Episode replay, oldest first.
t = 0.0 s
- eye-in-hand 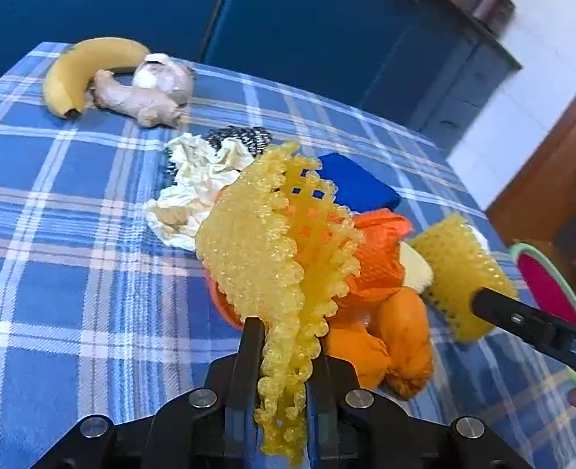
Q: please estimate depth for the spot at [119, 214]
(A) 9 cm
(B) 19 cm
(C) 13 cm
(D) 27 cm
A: (B)
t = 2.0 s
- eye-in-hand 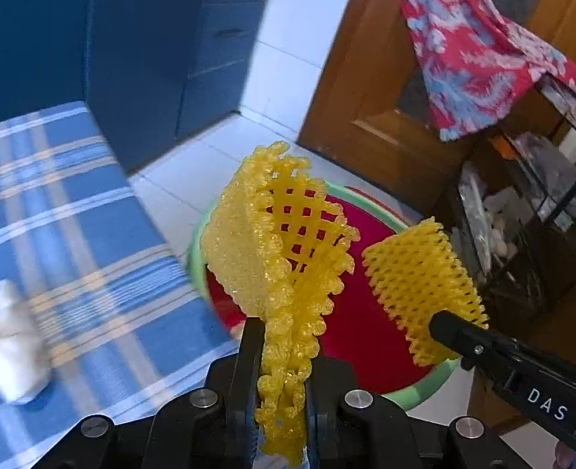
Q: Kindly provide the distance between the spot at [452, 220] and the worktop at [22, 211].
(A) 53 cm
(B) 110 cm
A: (B)
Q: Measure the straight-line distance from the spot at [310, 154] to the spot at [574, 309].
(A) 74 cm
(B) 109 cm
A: (B)
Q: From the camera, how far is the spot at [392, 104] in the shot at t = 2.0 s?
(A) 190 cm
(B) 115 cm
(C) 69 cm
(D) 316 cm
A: (B)
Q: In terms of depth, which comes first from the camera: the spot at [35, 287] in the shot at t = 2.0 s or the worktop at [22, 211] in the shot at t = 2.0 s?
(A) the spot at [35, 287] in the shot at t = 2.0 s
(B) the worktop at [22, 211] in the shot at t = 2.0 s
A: (A)
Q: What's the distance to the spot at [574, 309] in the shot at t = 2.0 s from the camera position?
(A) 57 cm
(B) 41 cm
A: (A)
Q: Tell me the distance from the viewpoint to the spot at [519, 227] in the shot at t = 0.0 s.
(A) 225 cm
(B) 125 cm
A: (B)
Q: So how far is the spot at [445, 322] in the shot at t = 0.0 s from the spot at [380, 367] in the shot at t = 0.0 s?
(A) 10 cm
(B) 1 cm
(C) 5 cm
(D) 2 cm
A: (A)
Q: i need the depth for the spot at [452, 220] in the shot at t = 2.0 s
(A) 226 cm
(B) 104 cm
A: (B)
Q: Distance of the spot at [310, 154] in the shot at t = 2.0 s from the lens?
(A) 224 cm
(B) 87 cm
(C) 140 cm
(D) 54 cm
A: (C)
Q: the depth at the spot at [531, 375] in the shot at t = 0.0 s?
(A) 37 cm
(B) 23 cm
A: (B)
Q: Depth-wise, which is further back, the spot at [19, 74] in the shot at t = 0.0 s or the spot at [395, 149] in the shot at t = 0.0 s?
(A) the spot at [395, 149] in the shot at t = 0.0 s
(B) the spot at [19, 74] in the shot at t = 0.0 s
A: (A)
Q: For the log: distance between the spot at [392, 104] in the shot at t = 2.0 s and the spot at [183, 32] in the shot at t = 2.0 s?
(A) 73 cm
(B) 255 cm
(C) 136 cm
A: (A)
